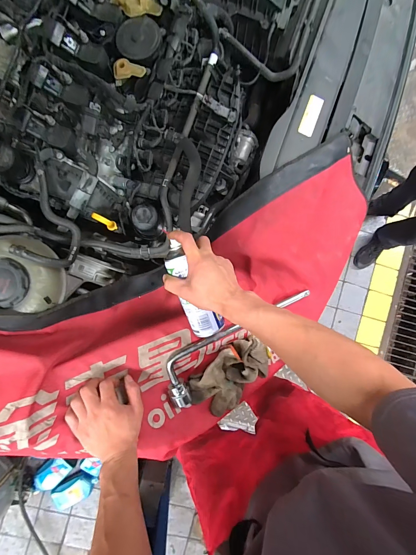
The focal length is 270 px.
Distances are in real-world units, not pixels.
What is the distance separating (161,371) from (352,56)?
770mm

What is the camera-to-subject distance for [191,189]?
545mm

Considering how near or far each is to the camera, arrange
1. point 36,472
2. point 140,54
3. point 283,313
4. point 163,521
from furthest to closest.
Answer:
point 36,472
point 163,521
point 140,54
point 283,313

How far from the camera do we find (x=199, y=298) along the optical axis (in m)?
0.43

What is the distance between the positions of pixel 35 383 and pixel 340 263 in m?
0.67

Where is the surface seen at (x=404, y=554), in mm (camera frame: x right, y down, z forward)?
(128, 181, 178)

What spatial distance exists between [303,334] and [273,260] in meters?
0.22

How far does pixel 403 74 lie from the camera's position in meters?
0.63

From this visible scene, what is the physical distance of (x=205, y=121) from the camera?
57.7 centimetres

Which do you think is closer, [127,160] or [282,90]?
[127,160]

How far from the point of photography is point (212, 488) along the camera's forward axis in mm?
603

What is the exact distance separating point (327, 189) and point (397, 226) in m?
0.85

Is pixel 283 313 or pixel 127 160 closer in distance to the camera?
pixel 283 313

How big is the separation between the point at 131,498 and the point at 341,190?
2.281 feet

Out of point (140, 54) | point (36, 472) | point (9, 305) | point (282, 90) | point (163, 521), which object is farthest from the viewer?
point (36, 472)

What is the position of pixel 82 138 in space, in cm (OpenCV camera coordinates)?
(-22.5, -25.0, 48.7)

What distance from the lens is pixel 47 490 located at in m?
1.28

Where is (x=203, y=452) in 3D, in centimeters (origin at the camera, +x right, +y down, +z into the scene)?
(-1.1, 46.2, 72.0)

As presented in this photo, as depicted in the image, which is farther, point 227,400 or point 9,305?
point 227,400

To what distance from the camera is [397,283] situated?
148.4 cm

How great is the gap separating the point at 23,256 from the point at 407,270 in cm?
174.6

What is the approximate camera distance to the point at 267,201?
561 millimetres

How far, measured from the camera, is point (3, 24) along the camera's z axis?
49.8cm
